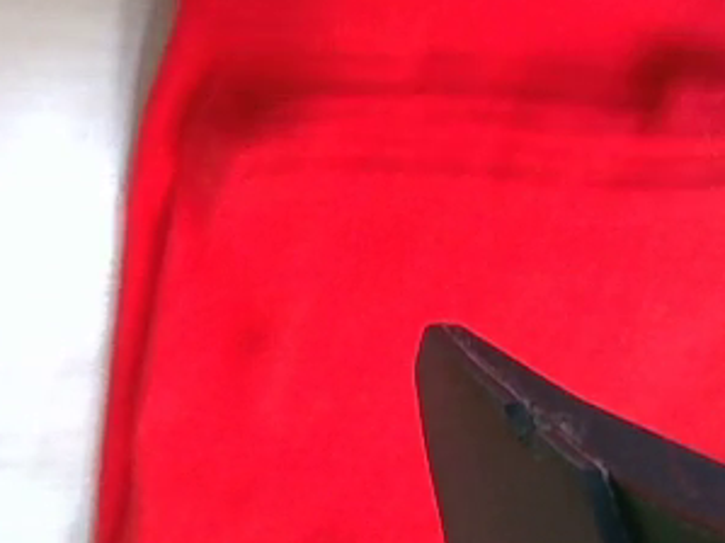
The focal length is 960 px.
How much farther the spot at pixel x=665, y=299 is than the spot at pixel x=459, y=49 from the camera: 53mm.
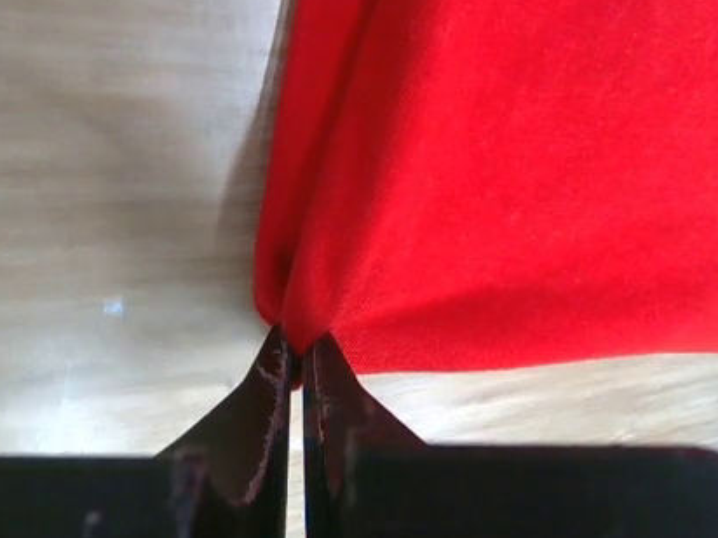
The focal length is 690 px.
How much farther the spot at pixel x=697, y=7 is than the spot at pixel x=110, y=32 from the camera: 48mm.
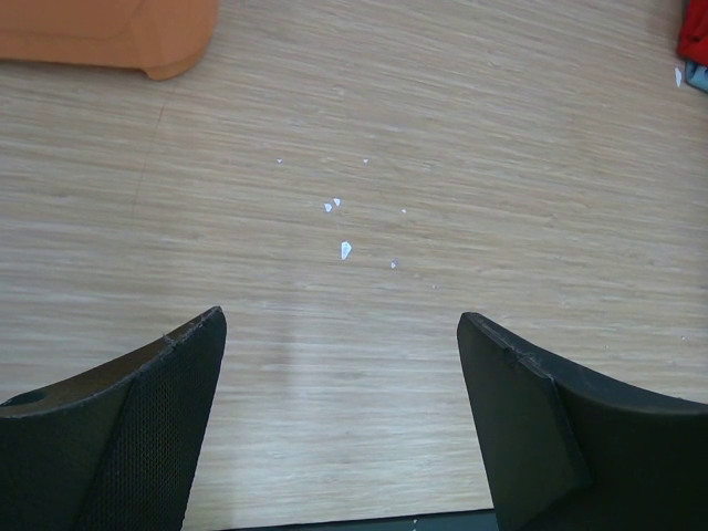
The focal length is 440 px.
How much farther the spot at pixel x=407, y=475 is than the spot at pixel x=19, y=370 from the camera: 68mm.
